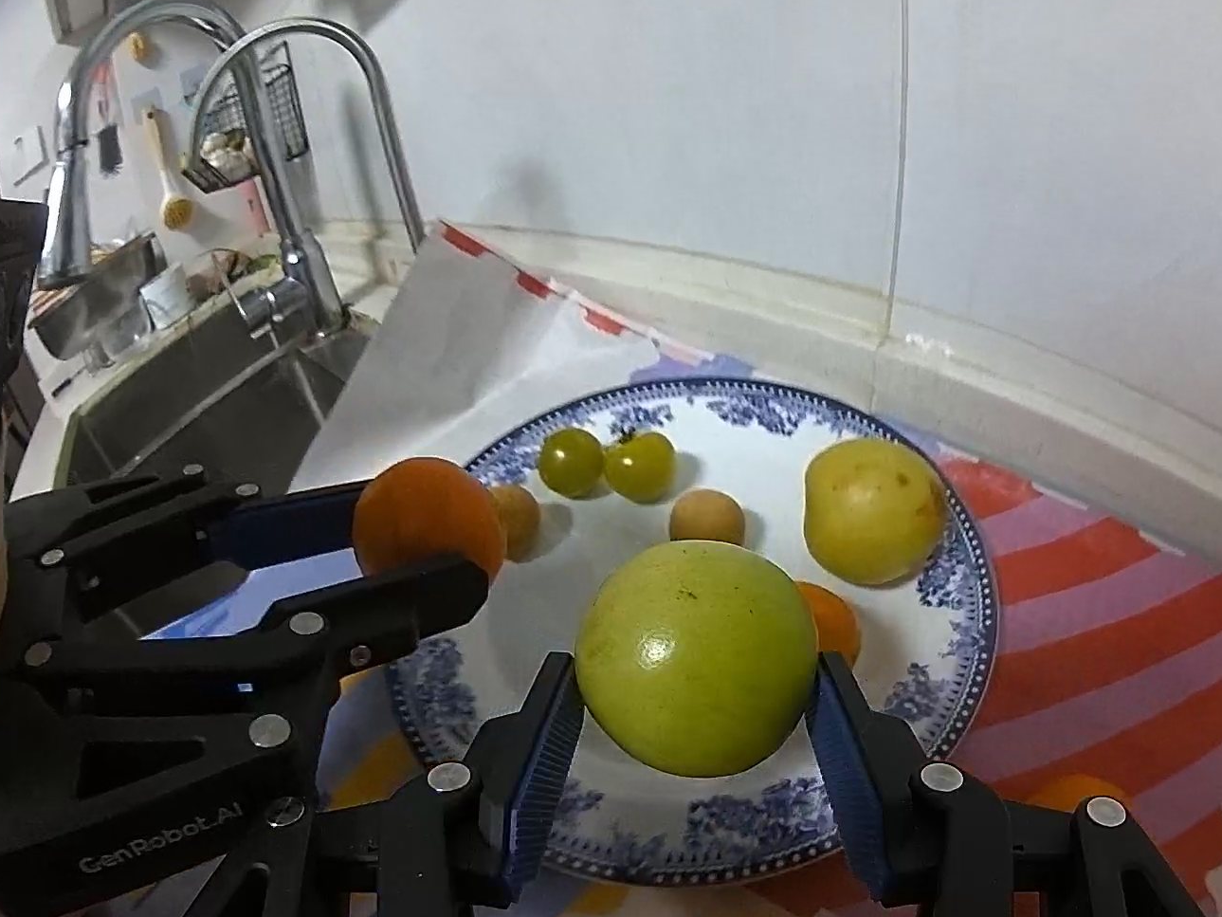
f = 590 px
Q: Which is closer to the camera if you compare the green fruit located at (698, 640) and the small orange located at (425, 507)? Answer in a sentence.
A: Depth-wise, of the green fruit located at (698, 640) and the small orange located at (425, 507), the nearer is the green fruit.
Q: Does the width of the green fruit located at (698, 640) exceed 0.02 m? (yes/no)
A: yes
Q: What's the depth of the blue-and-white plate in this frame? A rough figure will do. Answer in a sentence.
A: The camera is separated from the blue-and-white plate by 0.25 m.
